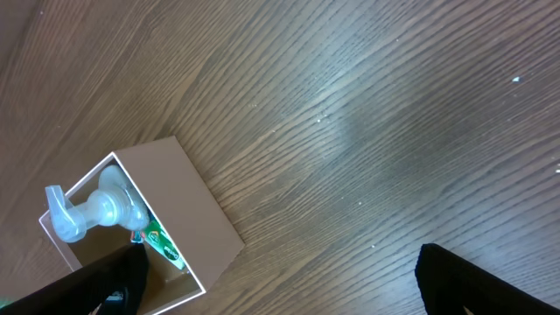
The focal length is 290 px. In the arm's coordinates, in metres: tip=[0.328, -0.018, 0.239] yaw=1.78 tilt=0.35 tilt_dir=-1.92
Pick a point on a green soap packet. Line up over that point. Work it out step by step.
Green soap packet: at (154, 235)
Spot straight below the gripper: (344, 137)
Error right in the picture ≈ -0.263 m
Error up in the picture ≈ -0.160 m
Picture right, in the arm's axes = (cos(yaw), sin(yaw)) = (cos(1.78), sin(1.78)) = (-0.208, 0.978)
Picture up, in the arm's axes = (-sin(yaw), cos(yaw)) = (-0.978, -0.208)
Move = error right * picture right + error up * picture up = -0.263 * (-0.208, 0.978) + (-0.160) * (-0.978, -0.208) = (0.211, -0.224) m
Goal = tip + move = (0.328, -0.018) + (0.211, -0.224) = (0.539, -0.242) m
Distance to move = sqrt(0.211^2 + (-0.224)^2) = 0.308 m
Lined up already (within 0.02 m)? 0.308 >= 0.02, so no
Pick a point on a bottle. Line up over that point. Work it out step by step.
Bottle: at (114, 206)
Spot straight below the gripper: (344, 137)
Error right in the picture ≈ -0.226 m
Error up in the picture ≈ -0.070 m
Picture right, in the arm's axes = (cos(yaw), sin(yaw)) = (cos(1.78), sin(1.78)) = (-0.208, 0.978)
Picture up, in the arm's axes = (-sin(yaw), cos(yaw)) = (-0.978, -0.208)
Move = error right * picture right + error up * picture up = -0.226 * (-0.208, 0.978) + (-0.070) * (-0.978, -0.208) = (0.115, -0.206) m
Goal = tip + move = (0.328, -0.018) + (0.115, -0.206) = (0.443, -0.224) m
Distance to move = sqrt(0.115^2 + (-0.206)^2) = 0.236 m
Lined up already (within 0.02 m)? 0.236 >= 0.02, so no
